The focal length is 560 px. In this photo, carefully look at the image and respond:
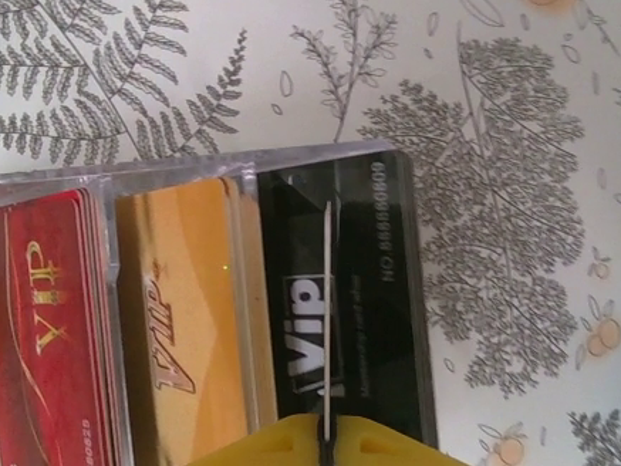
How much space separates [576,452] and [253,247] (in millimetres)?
162

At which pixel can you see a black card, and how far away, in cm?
[374, 270], 12.7 cm

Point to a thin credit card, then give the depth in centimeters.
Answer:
(370,313), 12.8 centimeters

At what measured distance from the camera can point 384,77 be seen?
197mm

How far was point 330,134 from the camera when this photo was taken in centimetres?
19.2

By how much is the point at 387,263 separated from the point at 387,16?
112mm

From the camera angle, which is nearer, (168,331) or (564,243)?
(168,331)

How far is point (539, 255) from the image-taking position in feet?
0.679

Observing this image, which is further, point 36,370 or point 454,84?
point 454,84

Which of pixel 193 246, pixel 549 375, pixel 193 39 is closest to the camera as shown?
pixel 193 246

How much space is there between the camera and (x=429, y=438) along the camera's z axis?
122 mm

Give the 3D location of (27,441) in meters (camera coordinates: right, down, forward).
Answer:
(-0.077, 0.057, 0.149)

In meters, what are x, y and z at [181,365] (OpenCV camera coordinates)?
(-0.031, 0.032, 0.134)

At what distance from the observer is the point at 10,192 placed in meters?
0.165

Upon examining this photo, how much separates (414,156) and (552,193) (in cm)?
5.7

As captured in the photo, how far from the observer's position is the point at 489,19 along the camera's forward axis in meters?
0.206

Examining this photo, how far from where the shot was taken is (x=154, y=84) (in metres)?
0.181

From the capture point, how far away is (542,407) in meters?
0.205

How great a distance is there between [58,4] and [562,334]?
210 millimetres

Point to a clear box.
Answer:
[196, 171]
